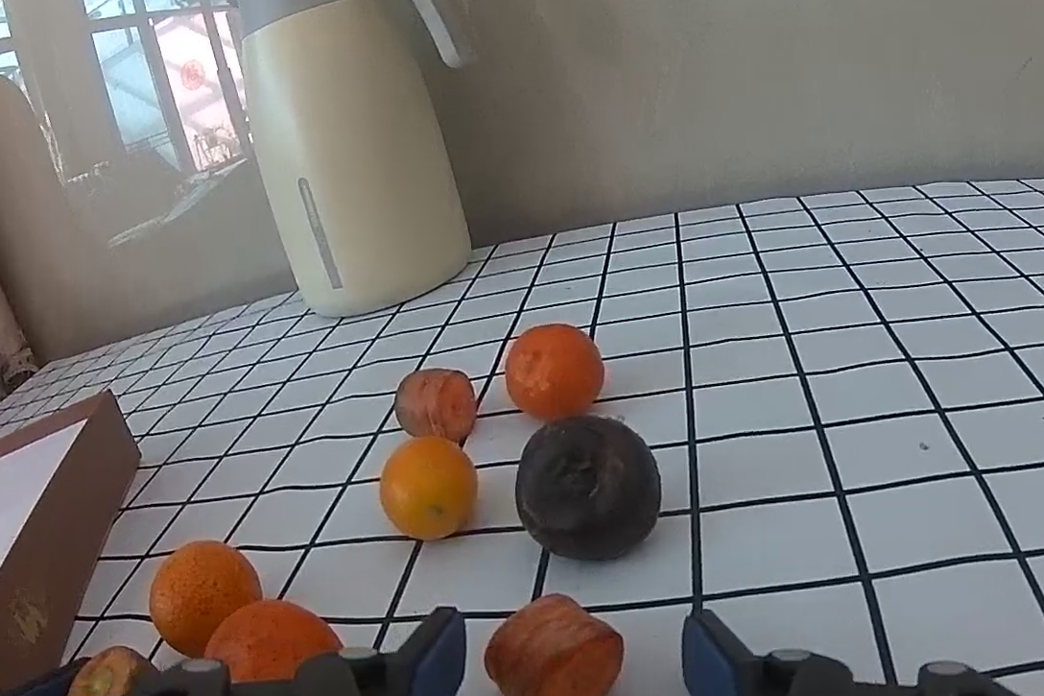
Input: please estimate depth for the carrot stub @ (552, 659)
Report lengths in cm. Digits only.
Output: 15.4
Input: I need the width of the dark fruit @ (589, 481). Report lengths in cm. Digits only.
Output: 4.3
Input: If you stretched a string from the cream thermos jug @ (344, 126) straight to the dark fruit @ (589, 481), how long would it be in cm? Digits only.
Output: 33.5
